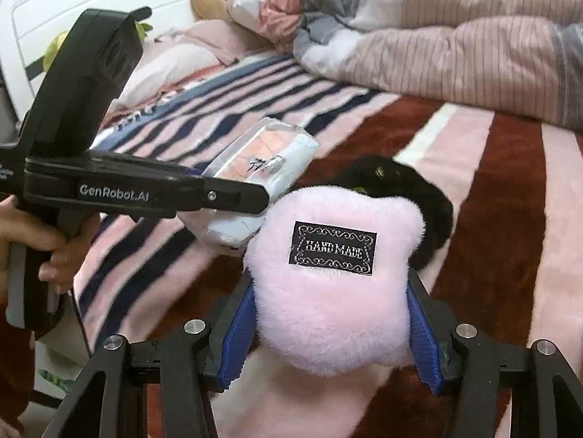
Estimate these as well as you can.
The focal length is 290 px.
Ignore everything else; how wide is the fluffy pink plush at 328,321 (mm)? 55 mm or so.
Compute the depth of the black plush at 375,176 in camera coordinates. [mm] It's roughly 187 mm from the lens.
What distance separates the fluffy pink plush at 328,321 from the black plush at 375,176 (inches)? Around 4.6 in, point to point.
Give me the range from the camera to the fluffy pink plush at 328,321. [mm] 87 mm.
